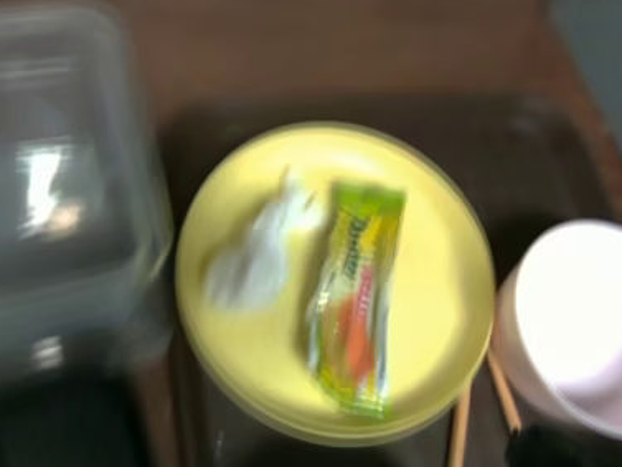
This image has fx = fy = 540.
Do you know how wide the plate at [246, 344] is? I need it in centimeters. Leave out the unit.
18.6
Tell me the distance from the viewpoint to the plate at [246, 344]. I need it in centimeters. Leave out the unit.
29.8
